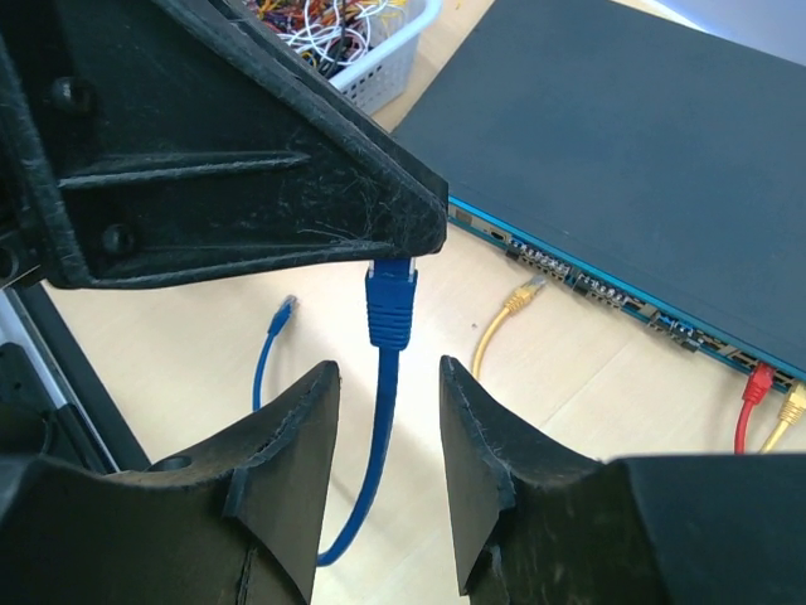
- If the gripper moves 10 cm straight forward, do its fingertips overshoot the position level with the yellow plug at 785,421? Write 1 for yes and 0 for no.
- 1
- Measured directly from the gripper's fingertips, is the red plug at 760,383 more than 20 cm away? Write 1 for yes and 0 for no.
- 1
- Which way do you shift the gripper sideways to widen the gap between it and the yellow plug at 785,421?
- Left.
